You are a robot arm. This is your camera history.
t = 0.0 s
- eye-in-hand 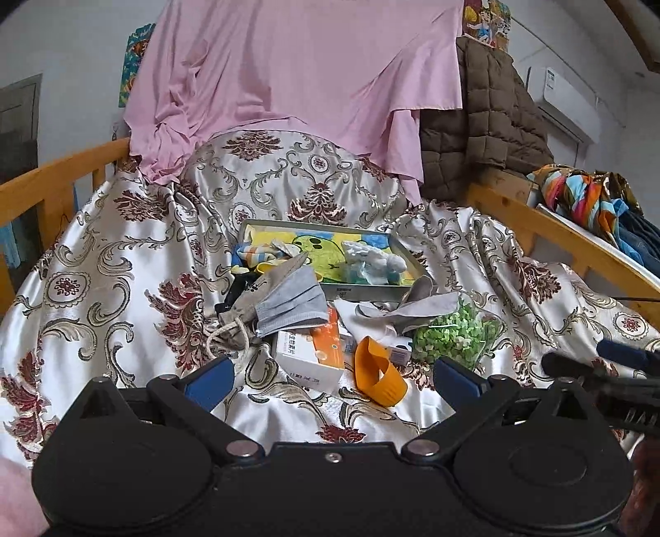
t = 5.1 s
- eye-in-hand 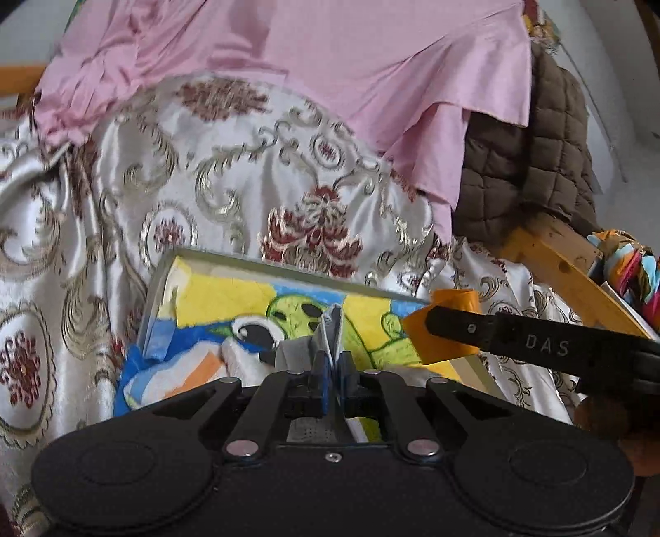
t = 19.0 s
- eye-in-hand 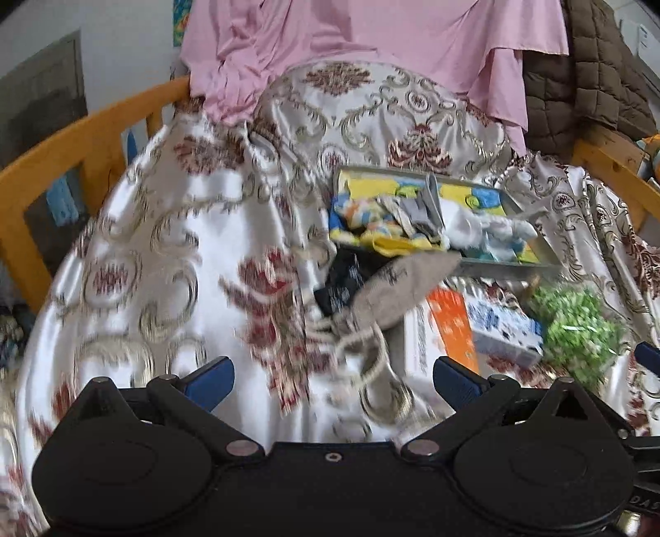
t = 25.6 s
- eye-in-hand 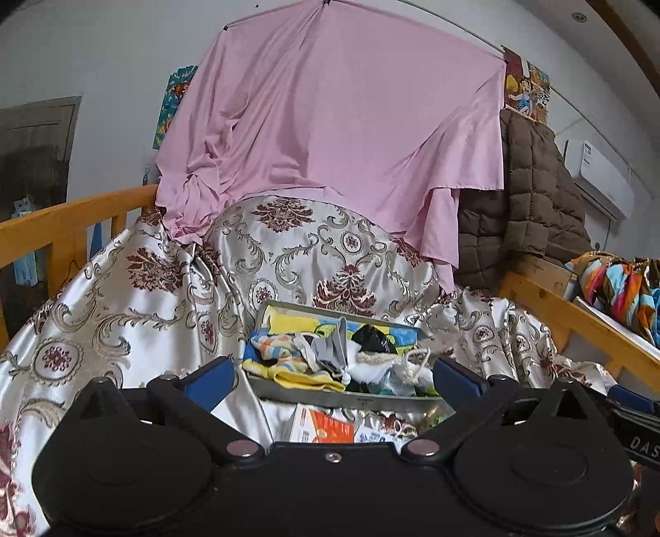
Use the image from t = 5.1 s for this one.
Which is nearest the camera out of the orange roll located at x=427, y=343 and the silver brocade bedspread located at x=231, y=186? orange roll
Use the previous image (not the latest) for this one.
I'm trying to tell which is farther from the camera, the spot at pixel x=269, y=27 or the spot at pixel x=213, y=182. spot at pixel x=269, y=27
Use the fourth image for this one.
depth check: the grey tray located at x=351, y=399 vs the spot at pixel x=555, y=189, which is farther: spot at pixel x=555, y=189
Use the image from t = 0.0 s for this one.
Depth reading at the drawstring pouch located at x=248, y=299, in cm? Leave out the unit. 34.3
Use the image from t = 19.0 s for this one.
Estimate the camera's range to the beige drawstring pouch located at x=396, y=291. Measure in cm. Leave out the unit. 27.0
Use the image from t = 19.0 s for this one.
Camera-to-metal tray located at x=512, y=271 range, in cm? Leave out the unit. 37.1
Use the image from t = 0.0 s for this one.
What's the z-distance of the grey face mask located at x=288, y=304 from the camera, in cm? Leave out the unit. 34.7
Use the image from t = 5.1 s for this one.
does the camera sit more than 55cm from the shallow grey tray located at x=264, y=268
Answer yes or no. no
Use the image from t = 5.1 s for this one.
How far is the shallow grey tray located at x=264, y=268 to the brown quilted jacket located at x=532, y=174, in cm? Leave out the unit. 62.9
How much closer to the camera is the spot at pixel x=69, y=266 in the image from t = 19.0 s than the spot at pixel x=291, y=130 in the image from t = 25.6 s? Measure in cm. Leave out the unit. 77.4
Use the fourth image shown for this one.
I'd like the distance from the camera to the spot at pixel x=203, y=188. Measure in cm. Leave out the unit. 86.5
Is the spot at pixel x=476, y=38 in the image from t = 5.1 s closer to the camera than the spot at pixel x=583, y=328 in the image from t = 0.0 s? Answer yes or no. no
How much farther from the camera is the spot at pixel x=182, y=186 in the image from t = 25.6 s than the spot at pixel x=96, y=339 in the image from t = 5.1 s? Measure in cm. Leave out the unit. 66.5
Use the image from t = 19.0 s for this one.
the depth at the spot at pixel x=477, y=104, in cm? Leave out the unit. 73.8
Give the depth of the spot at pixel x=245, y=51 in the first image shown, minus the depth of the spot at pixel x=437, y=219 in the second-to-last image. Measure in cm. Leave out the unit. 51.1
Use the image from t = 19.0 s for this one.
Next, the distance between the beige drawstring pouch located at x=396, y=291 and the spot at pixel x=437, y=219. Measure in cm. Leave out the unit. 14.7
